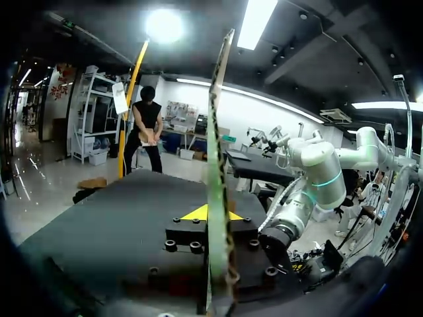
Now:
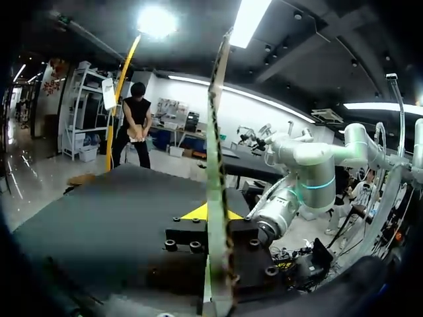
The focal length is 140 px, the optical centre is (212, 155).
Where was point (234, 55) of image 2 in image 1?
[242, 57]
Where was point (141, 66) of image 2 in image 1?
[149, 70]
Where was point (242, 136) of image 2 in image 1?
[253, 138]
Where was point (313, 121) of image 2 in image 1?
[322, 122]
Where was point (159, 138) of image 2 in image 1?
[169, 141]
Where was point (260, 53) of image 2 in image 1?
[267, 54]
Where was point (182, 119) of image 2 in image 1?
[191, 122]
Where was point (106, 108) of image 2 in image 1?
[118, 112]
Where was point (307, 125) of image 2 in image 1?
[317, 126]
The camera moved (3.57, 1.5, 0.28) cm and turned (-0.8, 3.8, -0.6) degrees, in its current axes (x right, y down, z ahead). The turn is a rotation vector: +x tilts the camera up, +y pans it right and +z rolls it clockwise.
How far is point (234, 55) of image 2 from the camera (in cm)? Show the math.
In image 1: (242, 57)
Lens distortion: too large to triangulate
Estimated depth ≈ 319.9 cm
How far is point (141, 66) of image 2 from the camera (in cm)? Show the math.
In image 1: (149, 70)
Lens distortion: too large to triangulate
Estimated depth ≈ 390.2 cm
